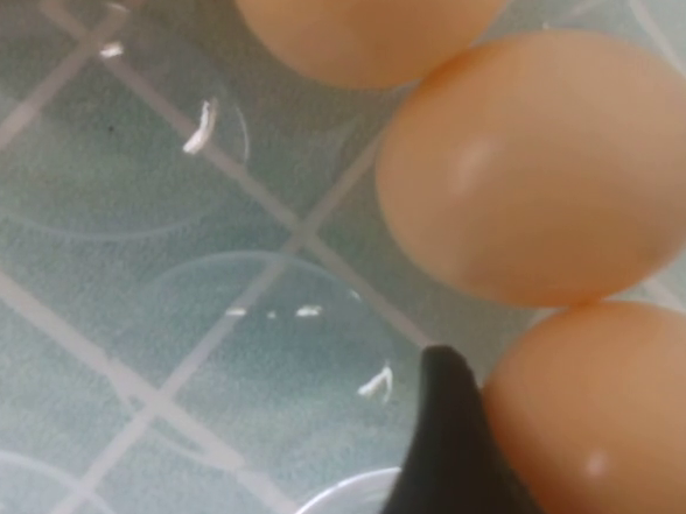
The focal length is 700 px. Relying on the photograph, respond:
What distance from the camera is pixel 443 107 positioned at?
107mm

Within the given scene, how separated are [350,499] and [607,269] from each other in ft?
0.210

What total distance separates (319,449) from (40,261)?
6.0 cm

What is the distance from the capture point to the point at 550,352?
0.109m

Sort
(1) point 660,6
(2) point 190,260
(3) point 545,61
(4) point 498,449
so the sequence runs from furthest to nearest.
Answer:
(1) point 660,6 → (2) point 190,260 → (3) point 545,61 → (4) point 498,449

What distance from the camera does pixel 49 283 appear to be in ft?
0.391

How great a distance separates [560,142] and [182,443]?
0.081 meters

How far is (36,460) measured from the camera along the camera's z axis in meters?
0.119

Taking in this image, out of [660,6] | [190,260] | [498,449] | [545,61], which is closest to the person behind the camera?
[498,449]

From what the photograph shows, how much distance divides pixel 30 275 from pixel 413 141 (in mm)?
67

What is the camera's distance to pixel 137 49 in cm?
12.2

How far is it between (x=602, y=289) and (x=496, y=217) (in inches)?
0.88

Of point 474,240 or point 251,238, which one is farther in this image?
point 251,238

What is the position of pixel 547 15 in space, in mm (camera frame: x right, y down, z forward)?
(40, -48, 143)

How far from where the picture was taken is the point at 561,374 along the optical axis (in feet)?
0.344

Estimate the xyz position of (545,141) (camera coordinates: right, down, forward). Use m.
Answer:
(0.029, -0.017, 0.102)

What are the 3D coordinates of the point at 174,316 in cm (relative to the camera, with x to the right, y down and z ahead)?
(-3.0, 1.1, 12.5)

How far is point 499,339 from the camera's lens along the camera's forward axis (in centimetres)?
14.1

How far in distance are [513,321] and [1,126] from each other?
0.328 ft

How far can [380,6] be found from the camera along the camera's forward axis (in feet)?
0.318

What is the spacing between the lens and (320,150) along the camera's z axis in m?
0.131

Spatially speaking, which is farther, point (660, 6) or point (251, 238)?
point (660, 6)

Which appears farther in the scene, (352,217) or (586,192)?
(352,217)
